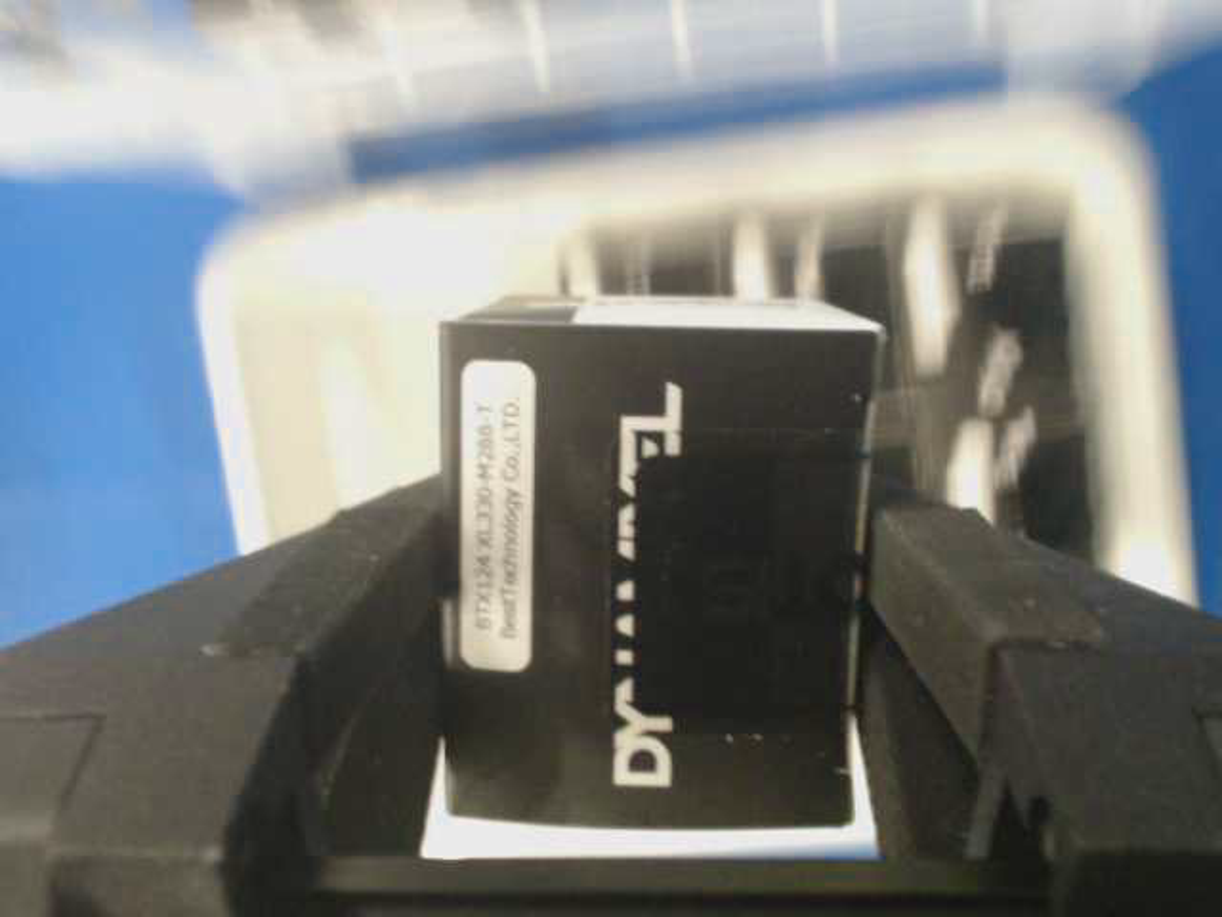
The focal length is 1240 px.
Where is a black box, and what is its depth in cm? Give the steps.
Position in the image: (655, 459)
Edges: (452, 558), (857, 566)
Size in pixels = sqrt((857 - 452)^2 + (566 - 558)^2) = 405 px
Physical size: about 4.4 cm
Distance = focal length * physical size / size in pixels = 1240 * 4.4 / 405 = 13.5 cm
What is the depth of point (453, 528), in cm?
13.8
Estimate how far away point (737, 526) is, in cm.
13.4
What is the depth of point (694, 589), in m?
0.136
